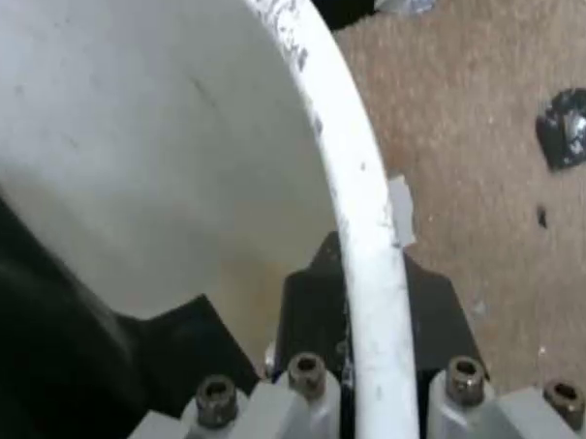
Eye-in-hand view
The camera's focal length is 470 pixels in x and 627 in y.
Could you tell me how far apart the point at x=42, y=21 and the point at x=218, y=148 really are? Going straight from the point at x=42, y=21 to the point at x=218, y=148 covers 71 mm.
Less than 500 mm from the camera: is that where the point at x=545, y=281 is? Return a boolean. True
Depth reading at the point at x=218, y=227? The photo places the point at x=218, y=227 at a depth of 226 mm.
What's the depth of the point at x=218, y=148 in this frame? From the viewpoint of this photo, the point at x=218, y=148 is 198 mm away.
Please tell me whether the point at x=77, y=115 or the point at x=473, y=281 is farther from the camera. Checking the point at x=77, y=115 against the point at x=473, y=281, the farther from the camera turns out to be the point at x=473, y=281.
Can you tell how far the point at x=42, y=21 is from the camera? From the lens, the point at x=42, y=21 is about 178 mm away.
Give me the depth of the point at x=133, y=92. The z-distance from the camera to the point at x=133, y=92 is 193 mm.
